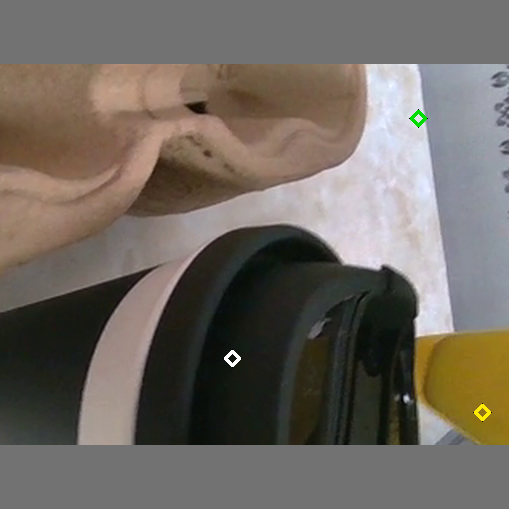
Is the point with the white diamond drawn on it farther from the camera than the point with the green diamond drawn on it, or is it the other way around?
The point with the green diamond drawn on it
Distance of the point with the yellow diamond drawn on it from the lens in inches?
About 4.9 inches
